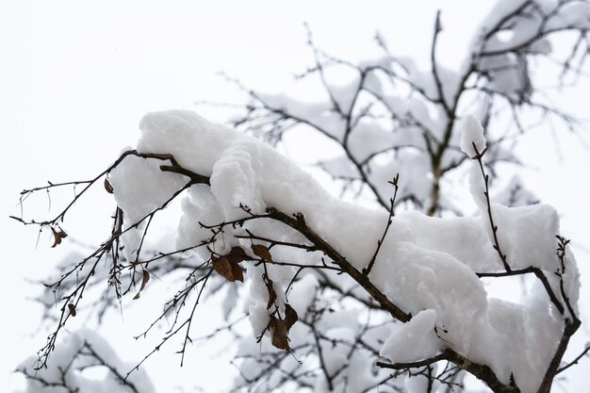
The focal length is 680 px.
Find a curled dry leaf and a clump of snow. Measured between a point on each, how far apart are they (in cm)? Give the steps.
Curled dry leaf: at (283, 328), depth ≈ 75.8 cm
Clump of snow: at (413, 339), depth ≈ 72.9 cm
Difference across the image ≈ 14.0 cm
Depth difference = 75.8 − 72.9 = 2.9 cm
Distance = √(difference across the image² + depth difference²) = √(14.0² + 2.9²) = 14.3 cm
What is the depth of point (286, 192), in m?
0.807
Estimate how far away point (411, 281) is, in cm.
77.8
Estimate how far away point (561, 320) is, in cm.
83.7
